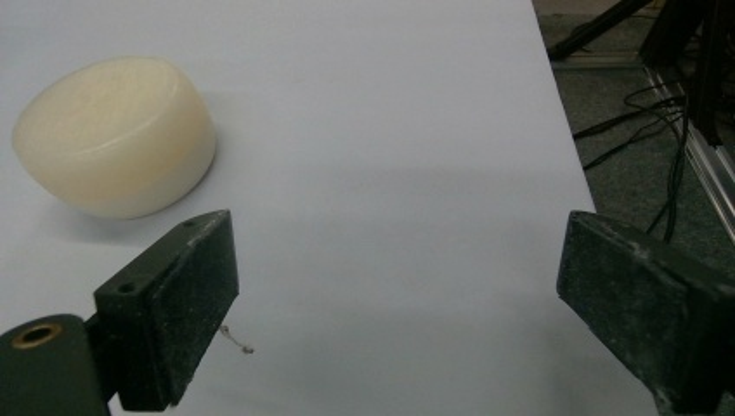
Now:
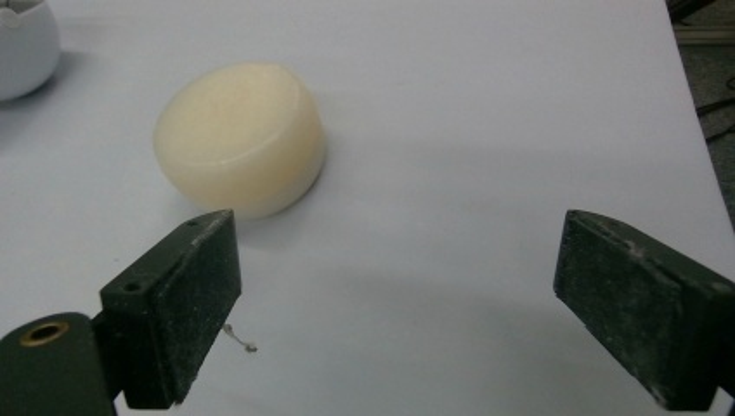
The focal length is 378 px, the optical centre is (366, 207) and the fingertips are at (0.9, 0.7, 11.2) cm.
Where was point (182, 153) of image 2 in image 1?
[47, 145]
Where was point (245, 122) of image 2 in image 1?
[118, 111]
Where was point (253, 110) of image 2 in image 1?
[128, 99]
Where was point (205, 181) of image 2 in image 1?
[72, 173]
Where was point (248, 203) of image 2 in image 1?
[126, 197]
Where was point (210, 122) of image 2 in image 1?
[80, 113]
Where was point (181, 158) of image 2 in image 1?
[44, 150]
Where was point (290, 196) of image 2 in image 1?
[176, 191]
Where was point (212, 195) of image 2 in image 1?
[83, 189]
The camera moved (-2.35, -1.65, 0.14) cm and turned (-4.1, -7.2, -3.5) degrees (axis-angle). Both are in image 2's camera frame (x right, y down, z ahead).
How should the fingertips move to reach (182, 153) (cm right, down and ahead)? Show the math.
Same point in image 1: (47, 145)
Lens distortion: small
With the camera's turn undone = (47, 145) rotated by (4.1, 7.2, 3.5) degrees = (122, 107)
Shift in x = 122 − 182 = -60 px
Pixels from centre = 122 − 366 = -244 px
Depth = (focal length × move right − pixels from centre × move ahead) ÷ shift = (378 × (-2.35) − (-244) × 0.14) ÷ (-60) = (-888.3 − (-34.16)) ÷ (-60) = -854.14 ÷ (-60) = 14.2 cm
Right of the camera = (x − centre x) × depth ÷ focal length = (182 − 366) × 14.2 ÷ 378 = -6.9 cm
Down from the camera = (y − centre y) × depth ÷ focal length = (153 − 207) × 14.2 ÷ 378 = -2.0 cm
Offset = (right, down, depth) − fingertips = (-6.9, -2.0, 14.2) − (0.9, 0.7, 11.2) = (-7.8, -2.7, 3.0) cm
If I closed now, would that point be between the fingertips? no
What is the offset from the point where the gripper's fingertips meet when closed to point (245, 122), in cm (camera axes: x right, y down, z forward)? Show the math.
Same point in image 1: (118, 111)
Lens distortion: small
With the camera's turn undone = (118, 111) rotated by (4.1, 7.2, 3.5) degrees = (183, 76)
Shift in x = 183 − 245 = -62 px
Pixels from centre = 183 − 366 = -183 px
Depth = (focal length × move right − pixels from centre × move ahead) ÷ shift = (378 × (-2.35) − (-183) × 0.14) ÷ (-62) = (-888.3 − (-25.62)) ÷ (-62) = -862.68 ÷ (-62) = 13.9 cm
Right of the camera = (x − centre x) × depth ÷ focal length = (245 − 366) × 13.9 ÷ 378 = -4.4 cm
Down from the camera = (y − centre y) × depth ÷ focal length = (122 − 207) × 13.9 ÷ 378 = -3.1 cm
Offset = (right, down, depth) − fingertips = (-4.4, -3.1, 13.9) − (0.9, 0.7, 11.2) = (-5.3, -3.8, 2.7) cm
If I closed now, would that point be between the fingertips? no
